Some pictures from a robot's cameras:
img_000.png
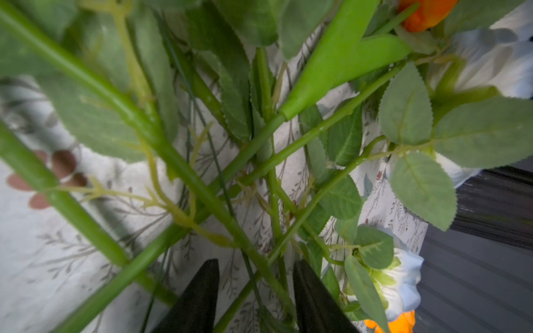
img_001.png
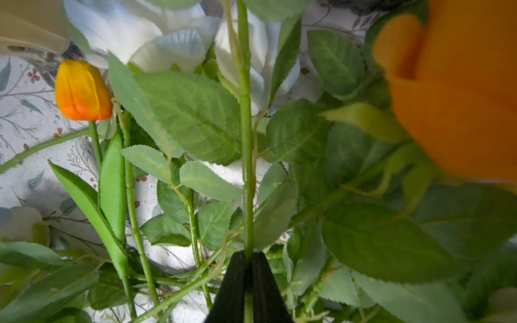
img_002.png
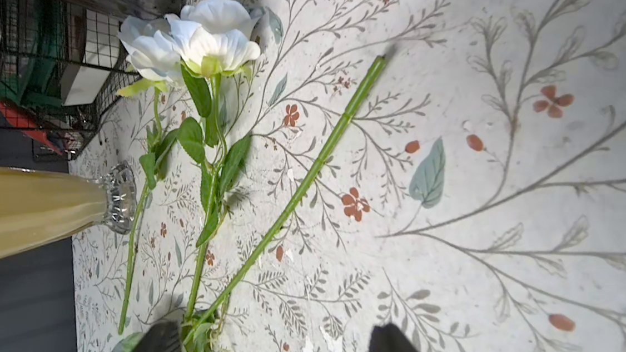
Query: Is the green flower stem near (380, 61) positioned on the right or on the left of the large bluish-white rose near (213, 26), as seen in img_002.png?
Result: right
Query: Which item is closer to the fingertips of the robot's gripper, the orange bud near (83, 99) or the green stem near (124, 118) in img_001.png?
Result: green stem
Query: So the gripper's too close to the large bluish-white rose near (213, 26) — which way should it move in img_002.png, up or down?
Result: down
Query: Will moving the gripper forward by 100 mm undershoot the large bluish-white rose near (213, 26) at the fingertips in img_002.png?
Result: Yes.
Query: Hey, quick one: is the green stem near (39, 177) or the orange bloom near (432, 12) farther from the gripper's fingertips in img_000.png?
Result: orange bloom
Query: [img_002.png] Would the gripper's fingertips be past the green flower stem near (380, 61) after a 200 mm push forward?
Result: Yes.
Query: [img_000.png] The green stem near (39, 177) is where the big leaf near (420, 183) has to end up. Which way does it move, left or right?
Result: left
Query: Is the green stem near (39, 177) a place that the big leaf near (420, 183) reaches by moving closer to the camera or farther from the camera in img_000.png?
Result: closer
